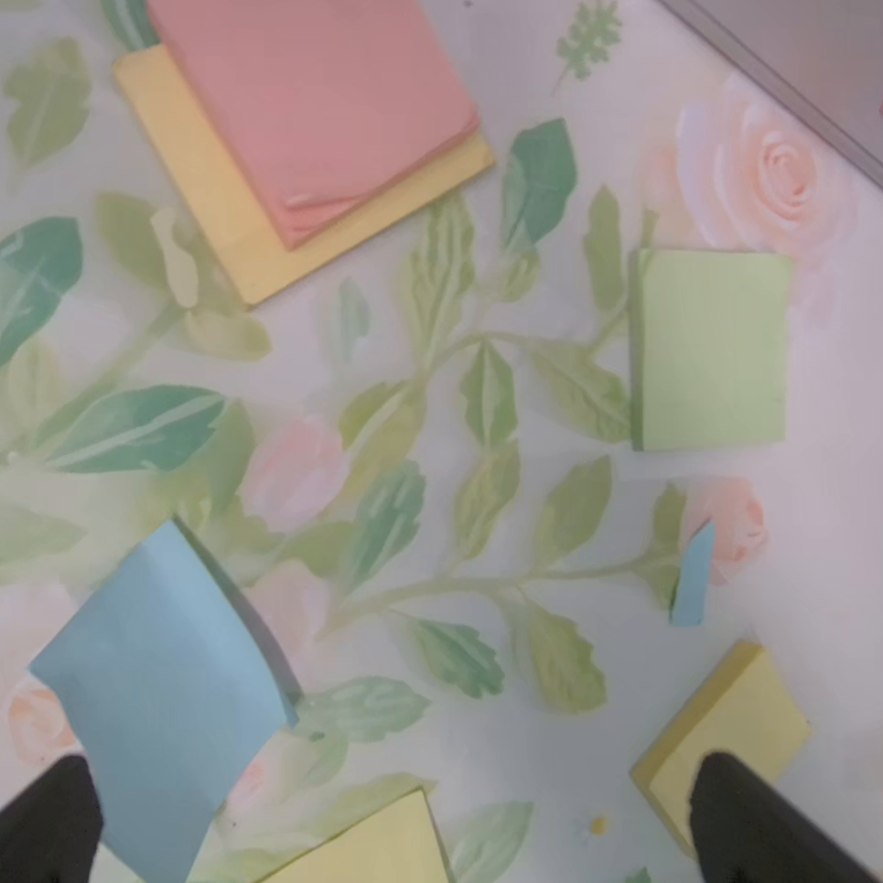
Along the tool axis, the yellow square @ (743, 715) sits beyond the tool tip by 128 mm.
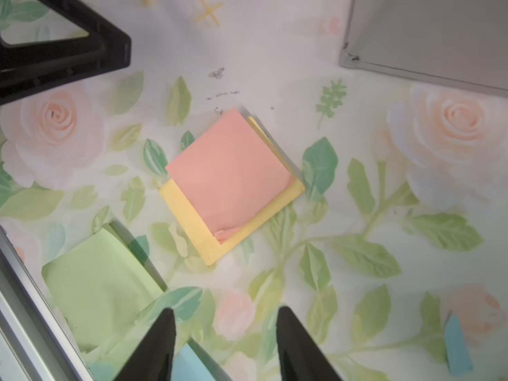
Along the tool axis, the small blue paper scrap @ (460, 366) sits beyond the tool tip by 43 mm.
